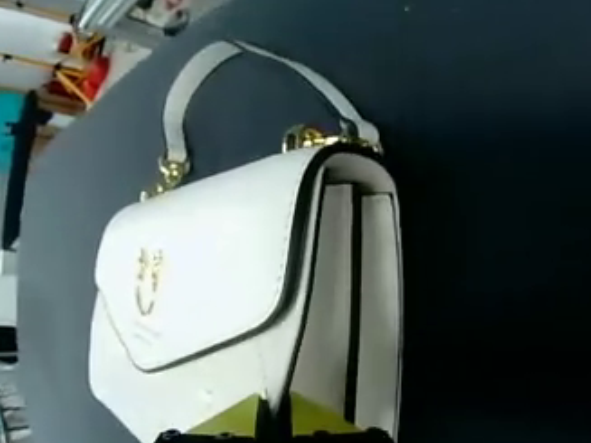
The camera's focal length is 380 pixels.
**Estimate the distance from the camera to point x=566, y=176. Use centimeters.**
The depth at point x=566, y=176 is 11.3 centimetres.

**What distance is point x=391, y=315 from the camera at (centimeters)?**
Point x=391, y=315 lies at roughly 13.9 centimetres from the camera.

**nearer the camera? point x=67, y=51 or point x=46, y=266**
Comparing how far point x=67, y=51 and point x=46, y=266 are from the camera, the nearer is point x=46, y=266.

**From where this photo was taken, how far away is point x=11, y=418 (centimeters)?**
The range from the camera to point x=11, y=418 is 178.8 centimetres.

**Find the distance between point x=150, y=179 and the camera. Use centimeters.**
From the lens, point x=150, y=179 is about 31.0 centimetres away.

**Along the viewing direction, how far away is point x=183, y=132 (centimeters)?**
Relative to the camera, point x=183, y=132 sits at a depth of 28.3 centimetres.

